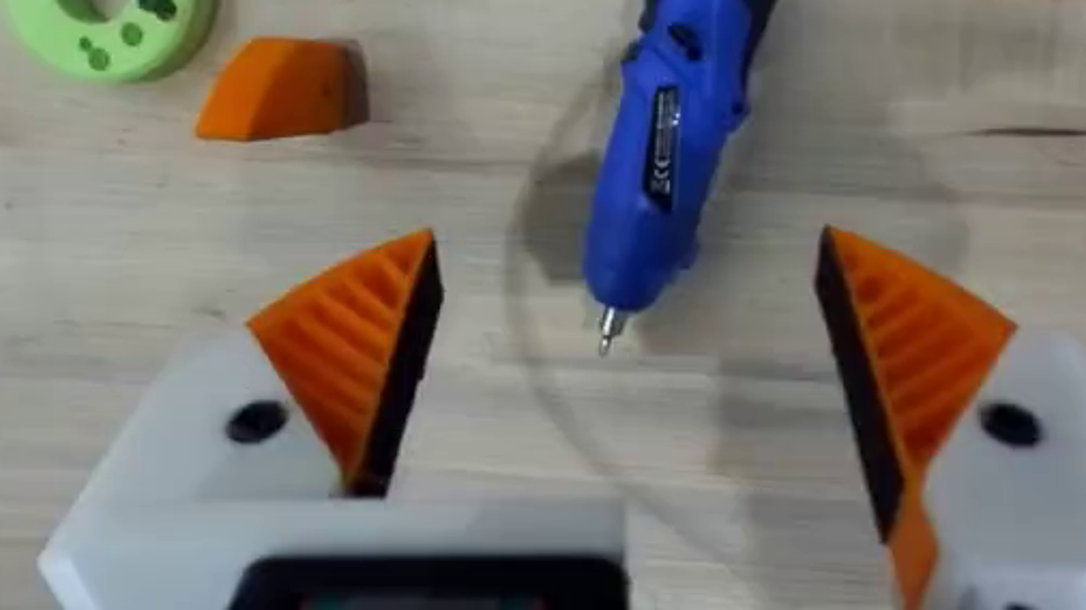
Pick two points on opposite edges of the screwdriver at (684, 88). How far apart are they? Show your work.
True size ≈ 5.2 cm
Edges: (621, 73), (745, 104)
Apparent size = √((745 - 621)² + (104 - 73)²) = 128 px
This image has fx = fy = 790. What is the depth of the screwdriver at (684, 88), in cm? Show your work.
Depth = focal length × true size / apparent size = 790 × 5.2 / 128 = 32.1 cm
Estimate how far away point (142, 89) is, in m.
0.365
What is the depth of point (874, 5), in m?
0.341
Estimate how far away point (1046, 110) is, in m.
0.343
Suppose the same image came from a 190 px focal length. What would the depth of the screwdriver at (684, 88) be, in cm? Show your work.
Depth = focal length × true size / apparent size = 190 × 5.2 / 128 = 7.7 cm
